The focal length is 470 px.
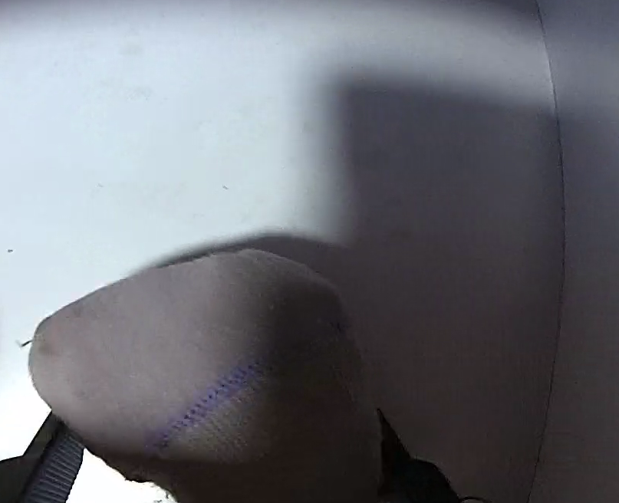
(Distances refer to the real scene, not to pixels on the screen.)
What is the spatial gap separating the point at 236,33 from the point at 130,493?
0.150m

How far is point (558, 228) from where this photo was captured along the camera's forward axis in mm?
146

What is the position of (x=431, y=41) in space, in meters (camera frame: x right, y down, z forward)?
(0.046, -0.074, 0.153)

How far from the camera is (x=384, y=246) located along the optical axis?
138 millimetres

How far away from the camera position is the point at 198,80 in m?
0.141

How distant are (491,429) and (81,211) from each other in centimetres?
14.3

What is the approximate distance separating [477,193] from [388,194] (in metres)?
0.031

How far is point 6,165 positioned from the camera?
131 millimetres

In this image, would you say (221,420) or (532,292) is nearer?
(221,420)

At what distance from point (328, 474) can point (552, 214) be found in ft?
0.381

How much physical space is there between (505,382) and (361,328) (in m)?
0.051

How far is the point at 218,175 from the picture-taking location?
0.137 m

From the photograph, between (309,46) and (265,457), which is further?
(309,46)

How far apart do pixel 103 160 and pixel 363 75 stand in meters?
0.088

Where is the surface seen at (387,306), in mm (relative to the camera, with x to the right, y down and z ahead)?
(23, 15, 135)

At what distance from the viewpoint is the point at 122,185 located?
13.4 centimetres

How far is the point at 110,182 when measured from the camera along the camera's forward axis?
0.133 metres

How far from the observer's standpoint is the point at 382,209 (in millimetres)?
140

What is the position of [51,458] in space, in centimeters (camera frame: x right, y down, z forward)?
(-5.3, 4.4, 8.1)

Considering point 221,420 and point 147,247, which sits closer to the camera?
point 221,420

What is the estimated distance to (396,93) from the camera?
14.7 cm
